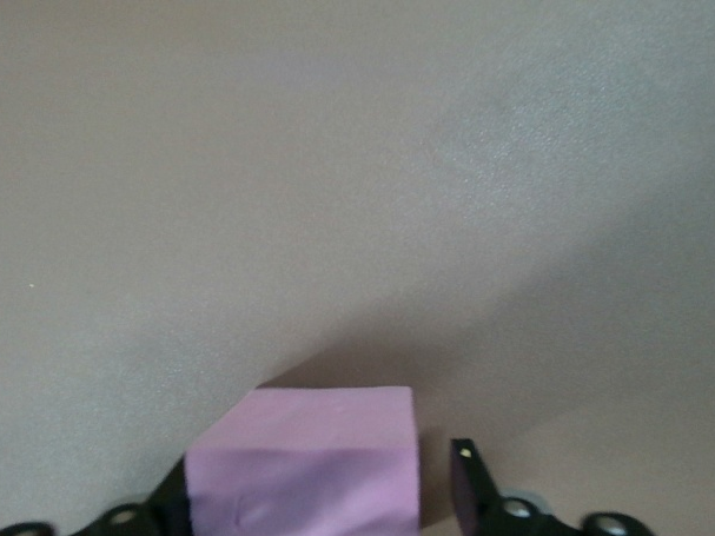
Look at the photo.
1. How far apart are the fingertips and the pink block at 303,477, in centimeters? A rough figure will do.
I'd put it at 5cm.
